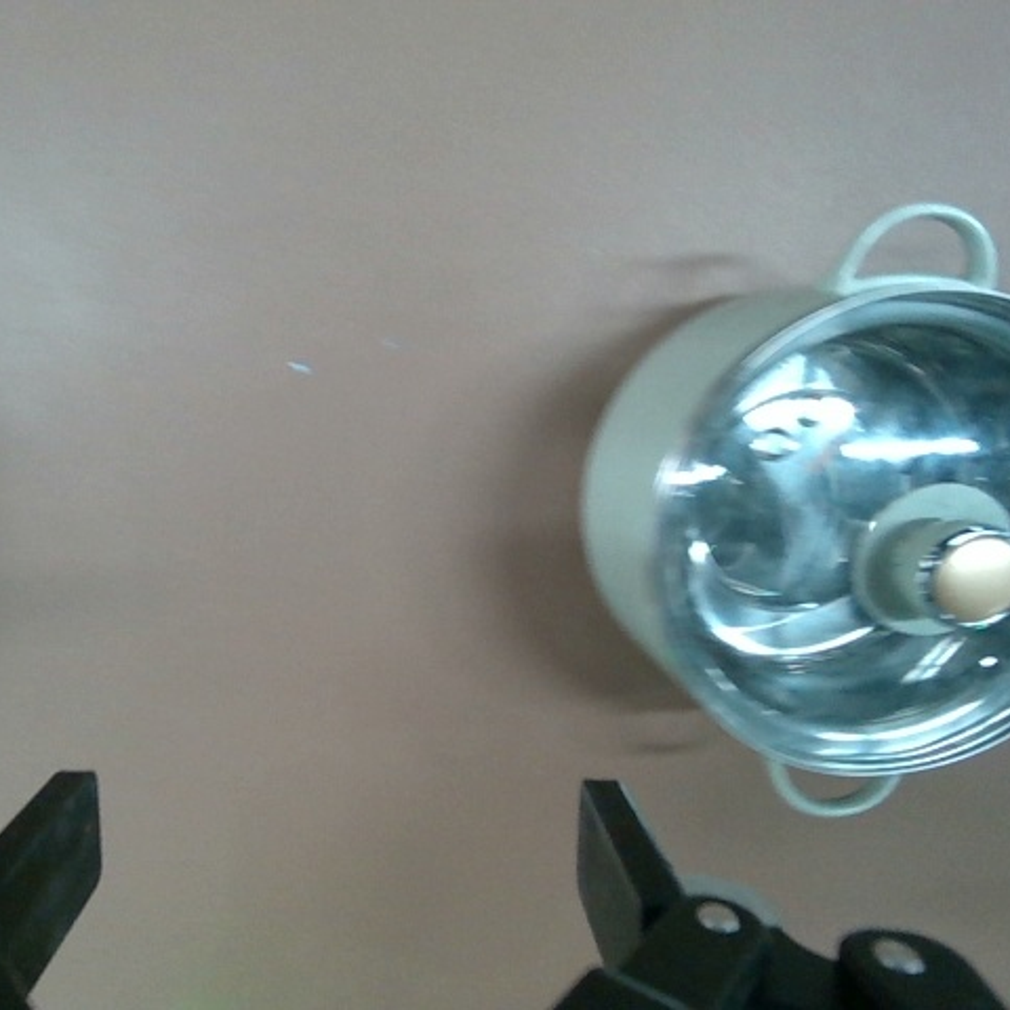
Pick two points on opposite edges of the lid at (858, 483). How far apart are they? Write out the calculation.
Real size ≈ 23.6 cm
Opposite edges: (858, 297), (858, 773)
Size in the image = 773 - 297 = 476 px
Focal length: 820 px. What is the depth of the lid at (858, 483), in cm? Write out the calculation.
Depth = focal length · real size / size in the image = 820 · 23.6 / 476 = 40.7 cm
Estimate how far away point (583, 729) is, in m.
0.551
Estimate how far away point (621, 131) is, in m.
0.473
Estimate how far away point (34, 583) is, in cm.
52.0
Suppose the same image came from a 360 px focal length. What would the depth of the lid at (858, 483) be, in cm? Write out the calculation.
Depth = focal length · real size / size in the image = 360 · 23.6 / 476 = 17.8 cm
